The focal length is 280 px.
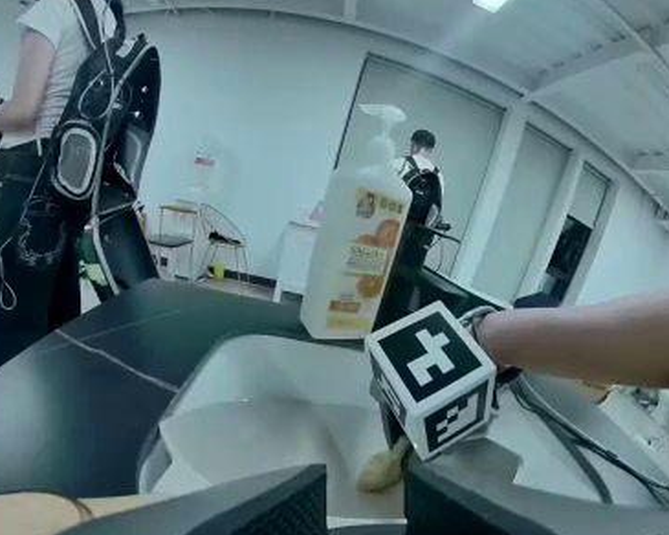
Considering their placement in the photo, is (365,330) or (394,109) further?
(365,330)

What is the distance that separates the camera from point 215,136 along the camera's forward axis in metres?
2.618

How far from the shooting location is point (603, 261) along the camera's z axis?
2.704m

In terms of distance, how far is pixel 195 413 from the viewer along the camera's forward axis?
0.737 feet

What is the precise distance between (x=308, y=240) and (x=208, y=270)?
116.0 centimetres

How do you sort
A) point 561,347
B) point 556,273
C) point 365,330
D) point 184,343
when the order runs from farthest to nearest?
point 556,273 → point 365,330 → point 184,343 → point 561,347

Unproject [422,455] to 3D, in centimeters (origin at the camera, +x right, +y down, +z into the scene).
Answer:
(6.2, 13.2, 16.0)

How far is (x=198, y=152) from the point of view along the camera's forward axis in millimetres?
2516

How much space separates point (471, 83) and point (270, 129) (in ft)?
6.781

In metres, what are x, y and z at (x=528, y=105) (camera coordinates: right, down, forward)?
(1.999, -1.863, 2.490)

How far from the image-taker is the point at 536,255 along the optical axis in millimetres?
2908

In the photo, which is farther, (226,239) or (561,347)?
(226,239)

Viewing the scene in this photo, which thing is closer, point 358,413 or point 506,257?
point 358,413

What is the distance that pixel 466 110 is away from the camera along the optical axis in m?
2.693

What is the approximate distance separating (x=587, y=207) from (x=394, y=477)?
4117 mm

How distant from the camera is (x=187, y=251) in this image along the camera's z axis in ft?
7.981

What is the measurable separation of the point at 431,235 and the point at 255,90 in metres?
2.895

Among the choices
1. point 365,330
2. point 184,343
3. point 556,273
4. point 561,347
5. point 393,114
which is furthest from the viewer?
point 556,273

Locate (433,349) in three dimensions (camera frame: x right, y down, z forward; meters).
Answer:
(0.066, 0.053, 0.170)

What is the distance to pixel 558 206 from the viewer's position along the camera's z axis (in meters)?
2.739

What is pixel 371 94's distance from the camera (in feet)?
8.750

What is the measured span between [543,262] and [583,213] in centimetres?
91.2

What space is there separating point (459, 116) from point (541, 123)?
93.7 cm
